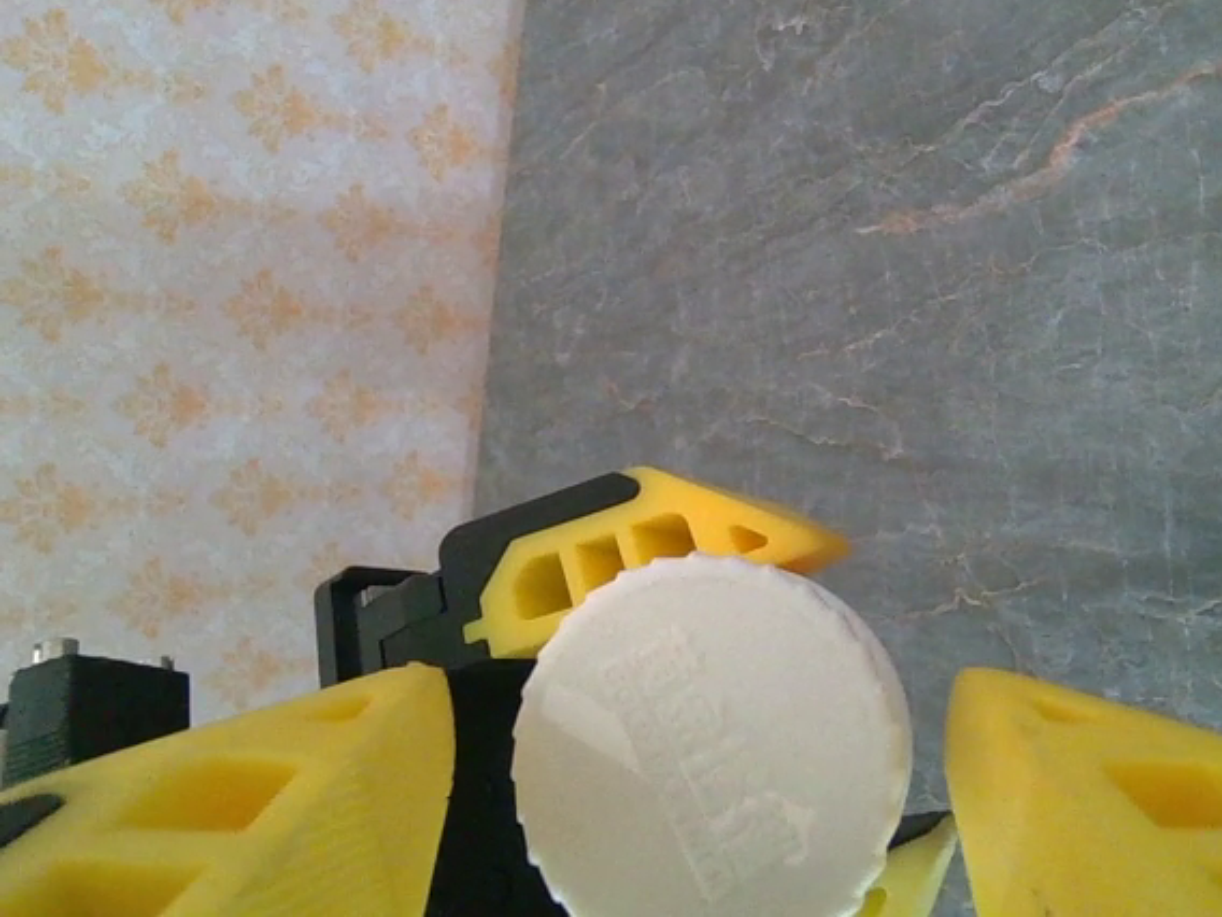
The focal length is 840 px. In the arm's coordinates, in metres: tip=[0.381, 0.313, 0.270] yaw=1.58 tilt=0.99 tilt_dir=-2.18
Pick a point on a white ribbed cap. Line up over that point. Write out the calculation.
White ribbed cap: at (711, 765)
Spot straight below the gripper: (725, 703)
Error right in the picture ~ 0.000 m
Error up in the picture ~ -0.007 m
Picture right, in the arm's axes = (cos(yaw), sin(yaw)) = (cos(1.58), sin(1.58)) = (-0.009, 1.000)
Picture up, in the arm's axes = (-sin(yaw), cos(yaw)) = (-1.000, -0.009)
Move = error right * picture right + error up * picture up = 0.000 * (-0.009, 1.000) + (-0.007) * (-1.000, -0.009) = (0.007, 0.000) m
Target = tip + move = (0.381, 0.313) + (0.007, 0.000) = (0.388, 0.313) m
Length of the move = sqrt(0.007**2 + 0.000**2) = 0.007 m
Lined up before moving (within 0.02 m)? 0.007 < 0.02, so yes
